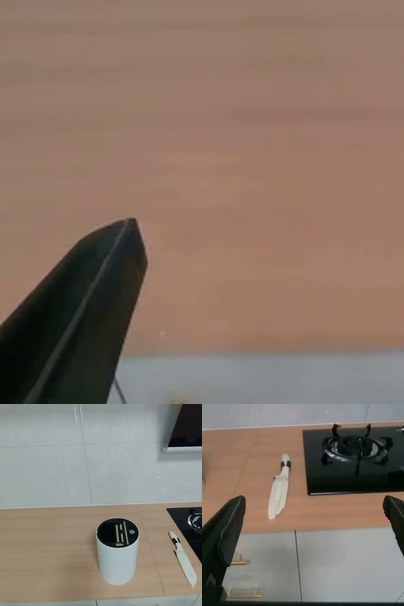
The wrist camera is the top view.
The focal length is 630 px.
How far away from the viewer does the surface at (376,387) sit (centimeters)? 38.0
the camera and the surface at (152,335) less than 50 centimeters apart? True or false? True
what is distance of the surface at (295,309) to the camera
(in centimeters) 37.8
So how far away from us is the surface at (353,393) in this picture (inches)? 15.2
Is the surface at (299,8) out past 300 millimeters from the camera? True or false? True
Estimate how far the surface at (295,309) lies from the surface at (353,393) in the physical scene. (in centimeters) 7.1
